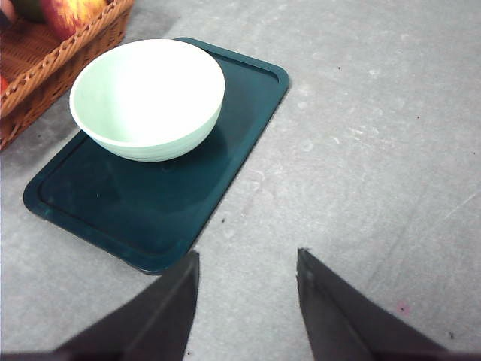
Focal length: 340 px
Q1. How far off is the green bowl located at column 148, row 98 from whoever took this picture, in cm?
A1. 35.0 cm

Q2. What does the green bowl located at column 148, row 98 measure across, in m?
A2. 0.129 m

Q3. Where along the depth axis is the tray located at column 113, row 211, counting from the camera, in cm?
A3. 30.1 cm

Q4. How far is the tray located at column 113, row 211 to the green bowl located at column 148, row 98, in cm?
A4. 12.3 cm

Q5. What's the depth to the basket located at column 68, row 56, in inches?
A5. 13.2 in

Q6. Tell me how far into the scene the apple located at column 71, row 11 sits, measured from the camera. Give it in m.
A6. 0.360 m

